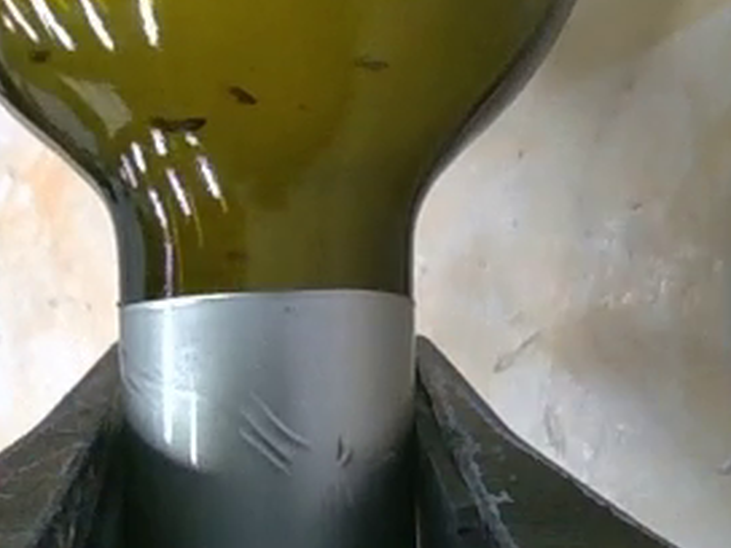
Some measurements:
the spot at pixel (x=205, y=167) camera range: 0.106 m.
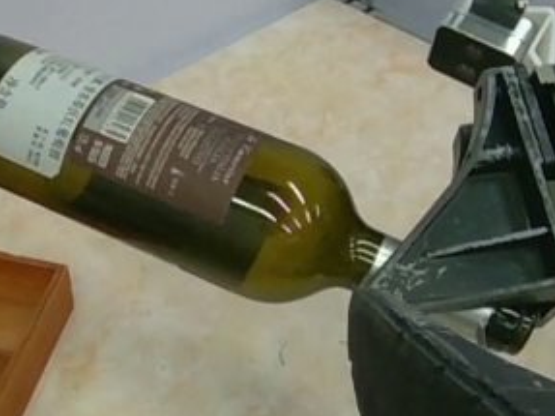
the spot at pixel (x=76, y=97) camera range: 0.378 m.
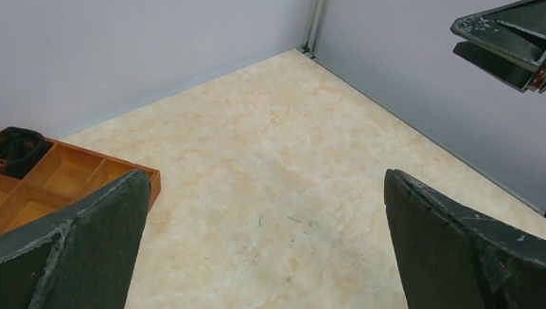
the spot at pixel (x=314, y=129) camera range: 0.824 m.
